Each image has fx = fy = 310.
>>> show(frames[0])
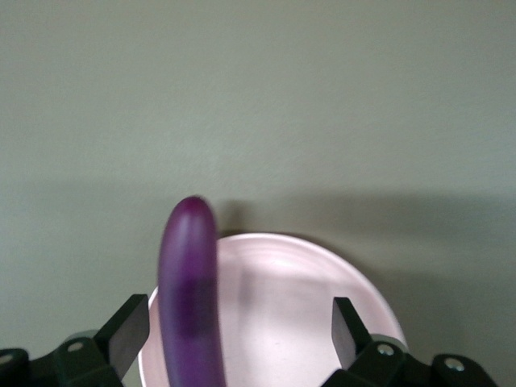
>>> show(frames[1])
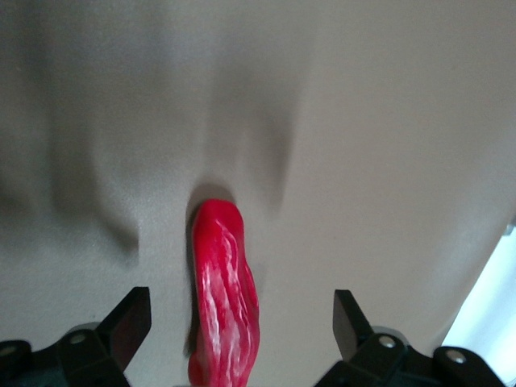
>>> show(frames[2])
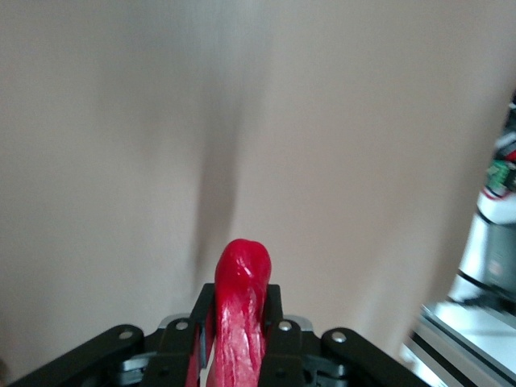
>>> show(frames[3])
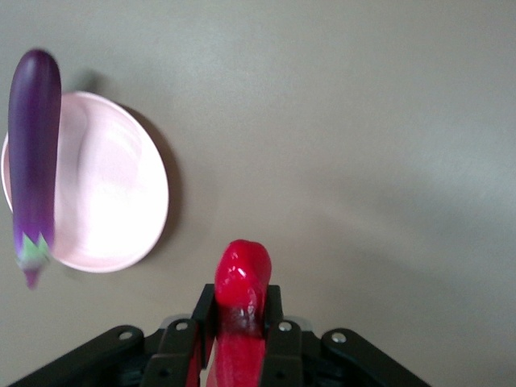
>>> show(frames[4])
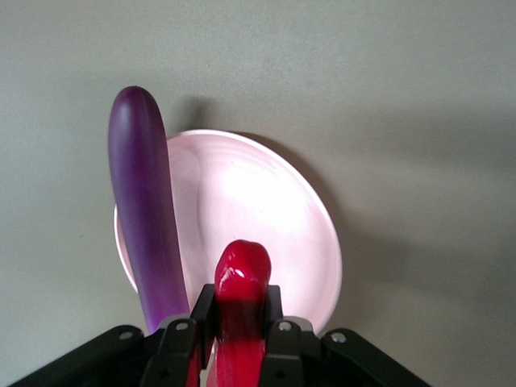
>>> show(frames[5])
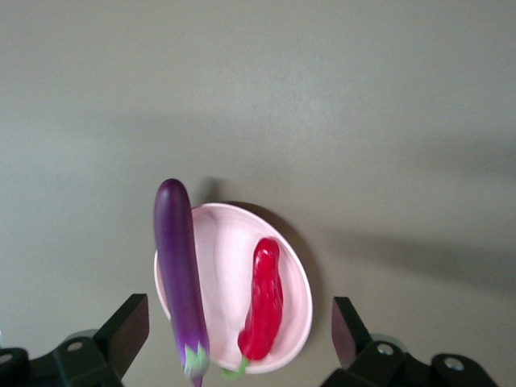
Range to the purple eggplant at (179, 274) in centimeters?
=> about 31.8 cm
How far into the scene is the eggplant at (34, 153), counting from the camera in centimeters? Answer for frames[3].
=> about 29.5 cm
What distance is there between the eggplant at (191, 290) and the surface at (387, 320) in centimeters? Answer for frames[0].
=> about 13.2 cm
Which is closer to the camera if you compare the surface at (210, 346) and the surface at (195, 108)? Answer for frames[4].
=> the surface at (210, 346)
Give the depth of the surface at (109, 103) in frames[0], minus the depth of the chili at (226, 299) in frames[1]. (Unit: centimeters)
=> 10.8 cm
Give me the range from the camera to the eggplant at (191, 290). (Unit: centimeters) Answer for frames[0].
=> about 18.9 cm
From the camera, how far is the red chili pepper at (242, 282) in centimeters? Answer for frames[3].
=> about 13.7 cm
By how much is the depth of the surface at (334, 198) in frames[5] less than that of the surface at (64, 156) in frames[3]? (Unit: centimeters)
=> 5.0 cm
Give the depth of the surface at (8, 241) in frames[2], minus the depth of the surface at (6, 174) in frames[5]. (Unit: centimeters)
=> -25.8 cm
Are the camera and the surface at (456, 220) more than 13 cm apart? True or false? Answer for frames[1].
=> true
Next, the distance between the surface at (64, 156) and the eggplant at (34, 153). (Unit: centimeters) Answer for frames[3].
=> about 5.6 cm
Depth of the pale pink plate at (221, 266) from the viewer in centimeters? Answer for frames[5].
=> about 36.4 cm
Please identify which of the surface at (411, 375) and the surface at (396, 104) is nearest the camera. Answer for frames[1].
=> the surface at (411, 375)
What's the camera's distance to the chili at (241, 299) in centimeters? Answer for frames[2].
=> about 13.9 cm
